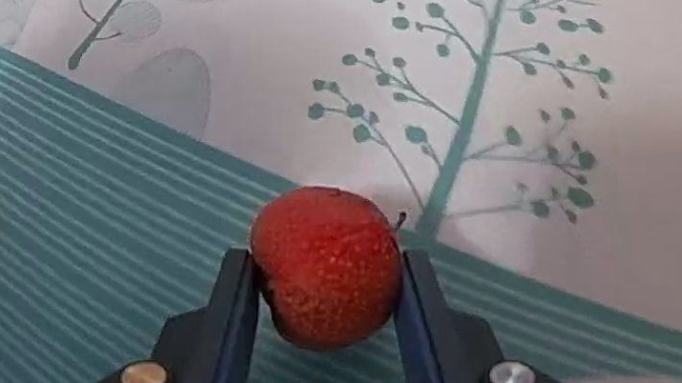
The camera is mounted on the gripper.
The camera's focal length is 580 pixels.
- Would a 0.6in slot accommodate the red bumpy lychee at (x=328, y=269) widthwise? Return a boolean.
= false
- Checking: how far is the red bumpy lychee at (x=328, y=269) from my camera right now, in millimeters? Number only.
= 107
